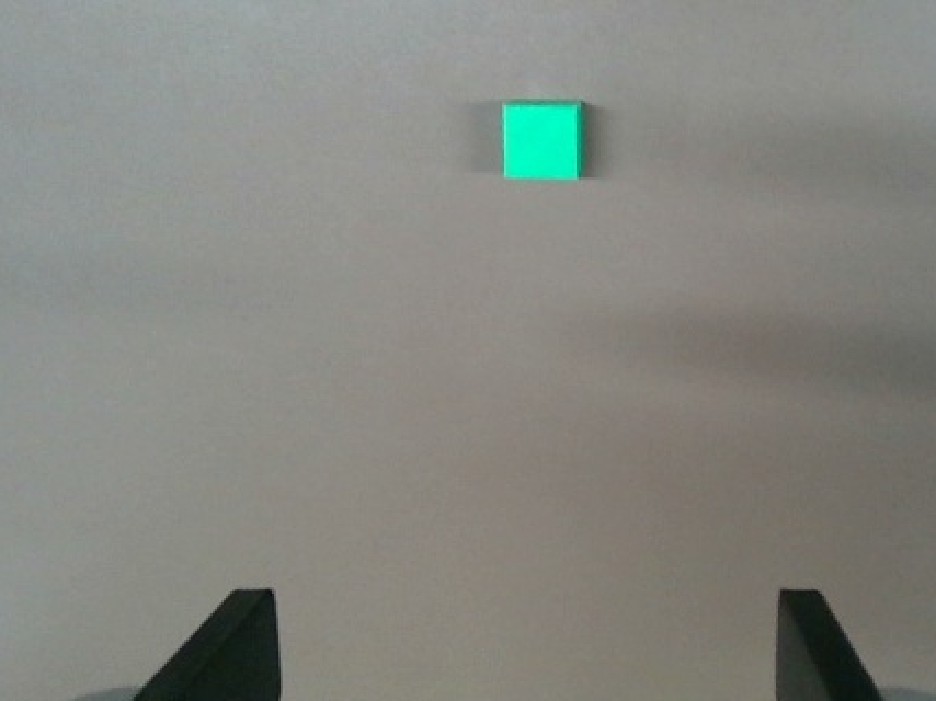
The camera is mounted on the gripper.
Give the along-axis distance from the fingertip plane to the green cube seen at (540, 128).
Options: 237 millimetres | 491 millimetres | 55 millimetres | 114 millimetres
237 millimetres
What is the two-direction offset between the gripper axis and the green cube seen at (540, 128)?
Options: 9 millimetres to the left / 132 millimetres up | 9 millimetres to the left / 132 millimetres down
9 millimetres to the left / 132 millimetres up
